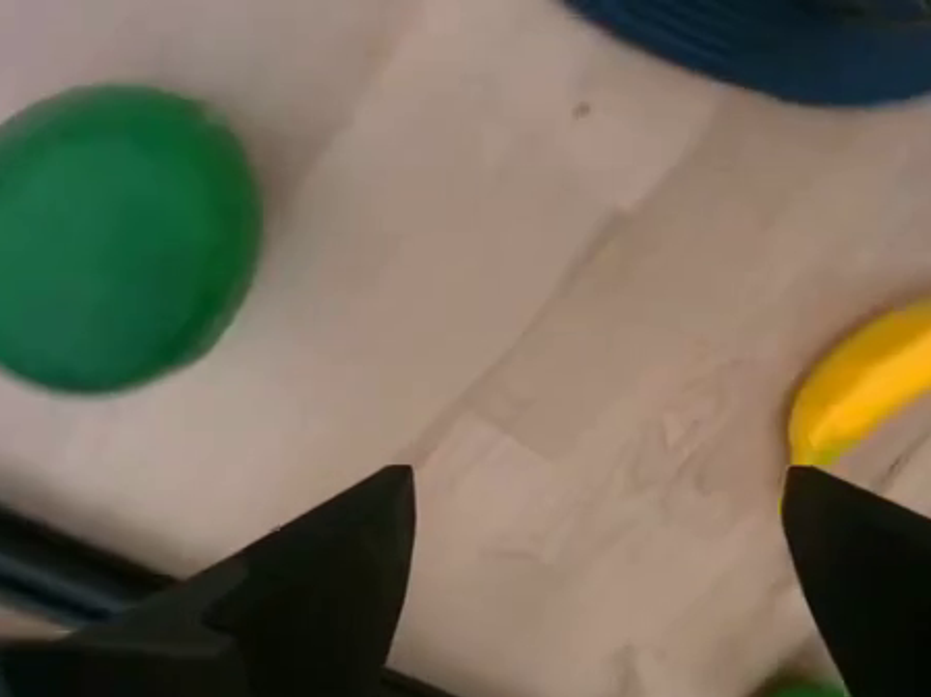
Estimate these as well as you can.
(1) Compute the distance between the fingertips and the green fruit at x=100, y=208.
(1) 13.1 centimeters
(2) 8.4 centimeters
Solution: 1
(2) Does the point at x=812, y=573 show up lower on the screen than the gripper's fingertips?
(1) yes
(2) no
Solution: 1
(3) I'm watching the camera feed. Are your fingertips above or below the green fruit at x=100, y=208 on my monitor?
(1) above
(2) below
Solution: 2
